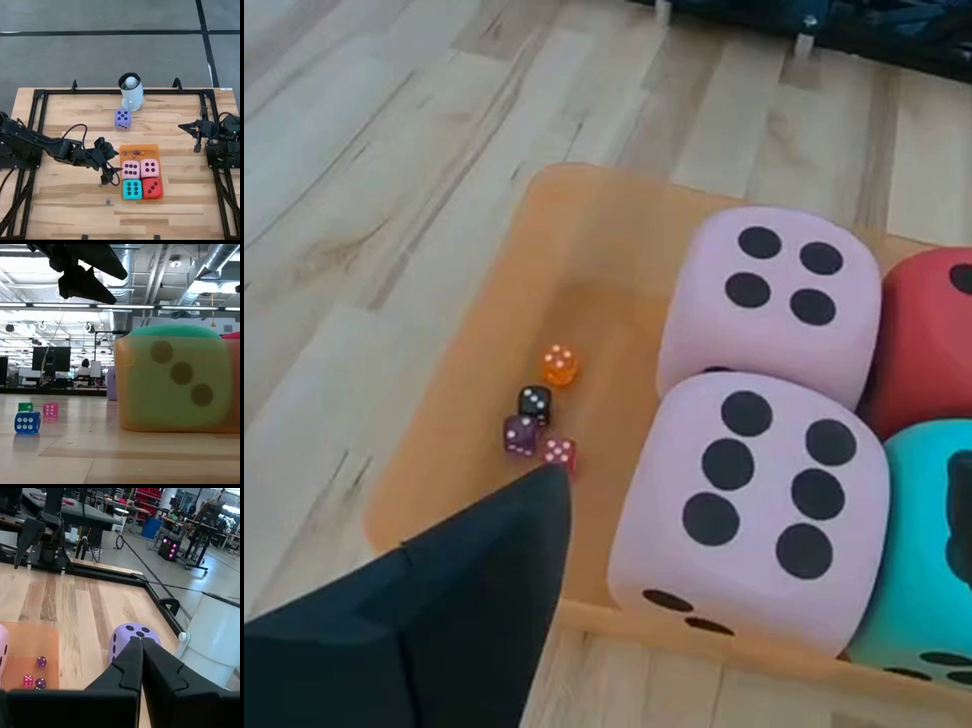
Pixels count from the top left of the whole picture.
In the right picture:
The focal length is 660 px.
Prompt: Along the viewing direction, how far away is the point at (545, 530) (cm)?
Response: Close to 9.4 centimeters.

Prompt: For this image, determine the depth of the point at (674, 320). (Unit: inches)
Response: I'd say 9.8 inches.

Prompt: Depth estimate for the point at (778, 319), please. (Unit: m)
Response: Looks like 0.235 meters.

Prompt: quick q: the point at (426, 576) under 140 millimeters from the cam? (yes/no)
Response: Yes.

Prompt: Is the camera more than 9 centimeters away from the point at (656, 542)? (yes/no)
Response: Yes.

